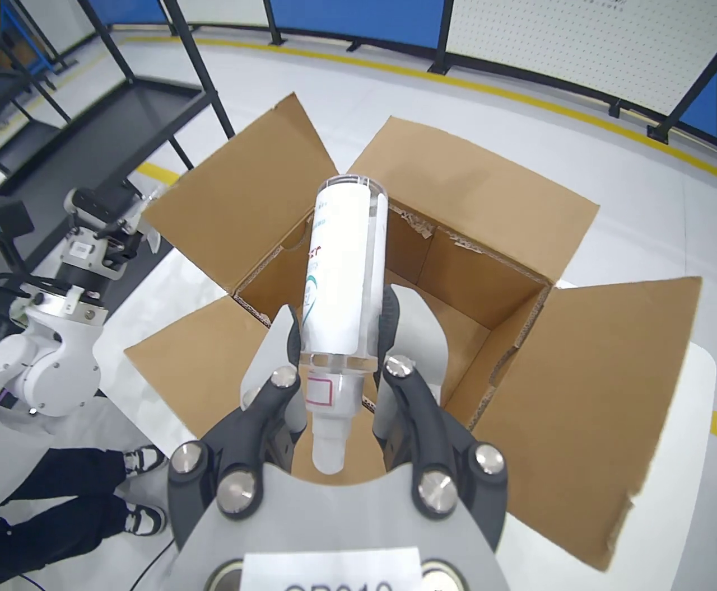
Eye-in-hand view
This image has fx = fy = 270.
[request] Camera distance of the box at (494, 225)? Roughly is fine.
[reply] From the lens, the box at (494, 225) is about 13 in away.
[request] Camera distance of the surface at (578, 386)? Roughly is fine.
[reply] From the lens, the surface at (578, 386) is about 8 in away.
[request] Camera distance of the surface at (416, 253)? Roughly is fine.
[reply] From the lens, the surface at (416, 253) is about 16 in away.
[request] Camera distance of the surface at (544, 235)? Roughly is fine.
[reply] From the lens, the surface at (544, 235) is about 12 in away.
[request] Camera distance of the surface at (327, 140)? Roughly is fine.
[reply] From the lens, the surface at (327, 140) is about 64 in away.
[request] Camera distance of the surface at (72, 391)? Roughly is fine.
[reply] From the lens, the surface at (72, 391) is about 12 in away.
